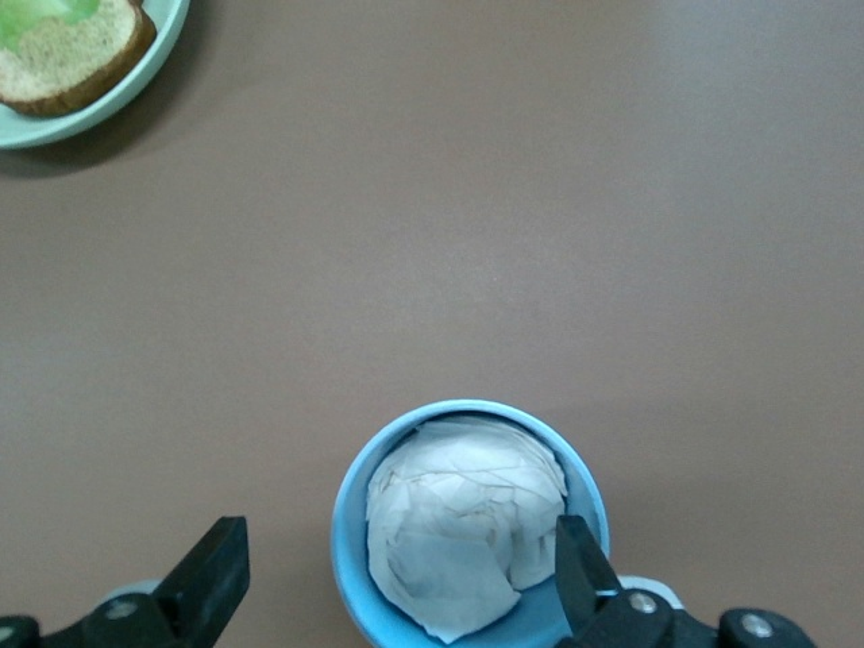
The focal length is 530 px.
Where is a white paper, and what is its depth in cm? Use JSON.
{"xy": [466, 500], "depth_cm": 16.7}
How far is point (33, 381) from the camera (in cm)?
26.9
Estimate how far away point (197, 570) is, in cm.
12.0
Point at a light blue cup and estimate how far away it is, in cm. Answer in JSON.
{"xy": [535, 624], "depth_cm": 16.0}
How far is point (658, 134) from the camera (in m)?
0.258
